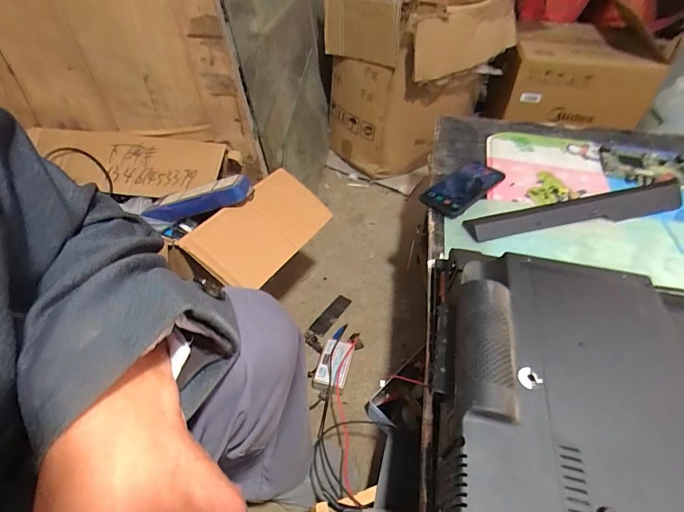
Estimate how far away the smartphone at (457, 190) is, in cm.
69.9
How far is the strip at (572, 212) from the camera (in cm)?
63.9
